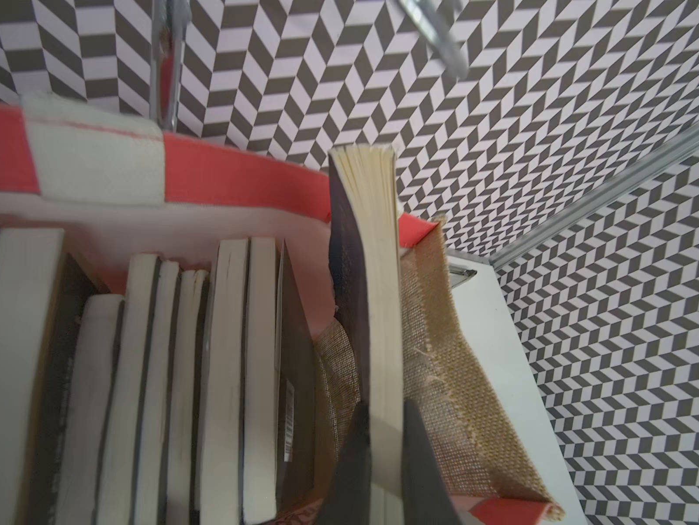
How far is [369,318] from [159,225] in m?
0.128

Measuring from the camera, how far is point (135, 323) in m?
0.135

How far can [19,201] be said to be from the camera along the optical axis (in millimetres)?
120

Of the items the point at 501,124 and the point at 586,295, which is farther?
the point at 586,295

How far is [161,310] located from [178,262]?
36 mm

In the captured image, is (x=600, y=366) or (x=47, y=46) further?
(x=600, y=366)

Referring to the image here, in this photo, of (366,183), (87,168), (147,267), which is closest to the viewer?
(366,183)

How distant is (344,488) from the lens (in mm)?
62

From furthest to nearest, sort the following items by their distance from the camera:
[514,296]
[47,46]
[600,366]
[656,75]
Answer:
[514,296] → [600,366] → [656,75] → [47,46]

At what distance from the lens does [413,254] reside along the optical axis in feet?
0.683

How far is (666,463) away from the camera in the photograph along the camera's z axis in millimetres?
509

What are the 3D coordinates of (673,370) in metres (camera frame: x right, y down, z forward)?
(0.592, 0.185, 0.513)

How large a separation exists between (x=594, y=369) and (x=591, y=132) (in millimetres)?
459

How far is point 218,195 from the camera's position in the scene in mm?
147

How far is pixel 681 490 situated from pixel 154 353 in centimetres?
83.8

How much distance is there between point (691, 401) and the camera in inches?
19.30

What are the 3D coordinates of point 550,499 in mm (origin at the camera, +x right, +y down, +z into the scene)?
(106, 118, 149)

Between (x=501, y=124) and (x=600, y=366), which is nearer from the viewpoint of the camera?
(x=501, y=124)

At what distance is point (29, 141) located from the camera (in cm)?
10.6

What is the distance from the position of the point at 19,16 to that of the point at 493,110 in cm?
50.8

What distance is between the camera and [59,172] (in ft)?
0.380

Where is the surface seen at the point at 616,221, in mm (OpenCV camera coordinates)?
(565, -82, 609)

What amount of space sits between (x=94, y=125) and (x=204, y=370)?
9.9 centimetres
